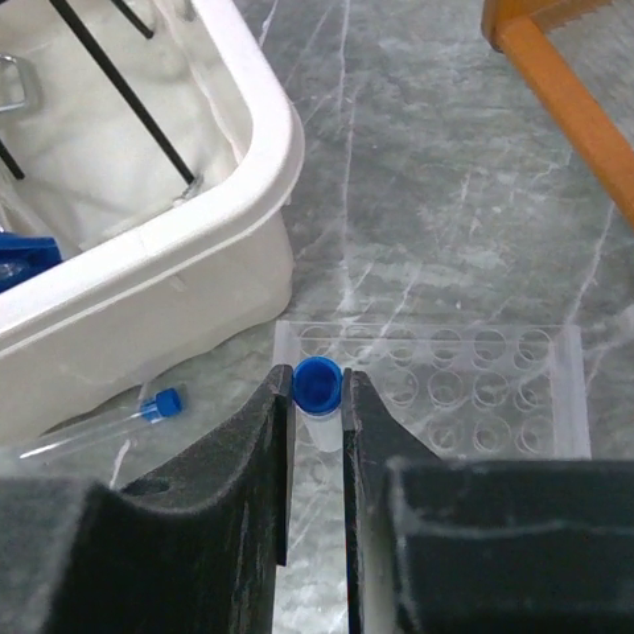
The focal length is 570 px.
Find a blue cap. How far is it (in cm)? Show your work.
Position in the image: (316, 379)
Edges: (317, 357), (317, 415)
Span in pixels = 415 − 357 = 58 px
True span ≈ 1.4 cm
Depth = focal length × true span ÷ span in pixels = 570 × 1.4 ÷ 58 = 13.8 cm
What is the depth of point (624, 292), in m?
0.282
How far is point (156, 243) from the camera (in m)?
0.150
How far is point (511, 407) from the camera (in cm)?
27.0
